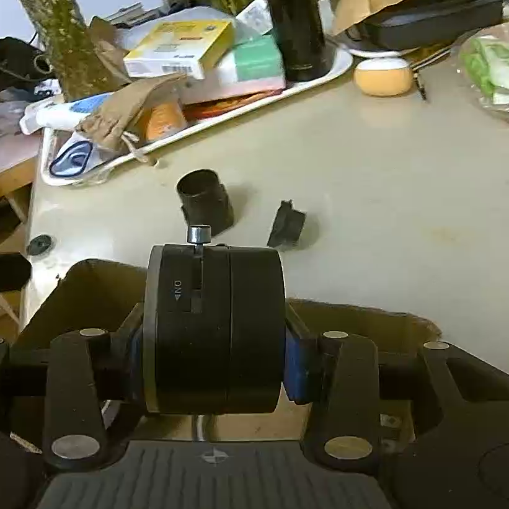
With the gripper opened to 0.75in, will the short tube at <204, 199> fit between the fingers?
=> No
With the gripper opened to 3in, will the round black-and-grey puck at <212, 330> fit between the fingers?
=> Yes
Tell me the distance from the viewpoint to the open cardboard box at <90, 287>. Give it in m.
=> 0.318m
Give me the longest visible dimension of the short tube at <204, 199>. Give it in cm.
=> 6.0cm
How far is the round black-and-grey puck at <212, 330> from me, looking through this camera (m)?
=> 0.106m
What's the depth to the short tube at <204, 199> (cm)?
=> 39.4cm
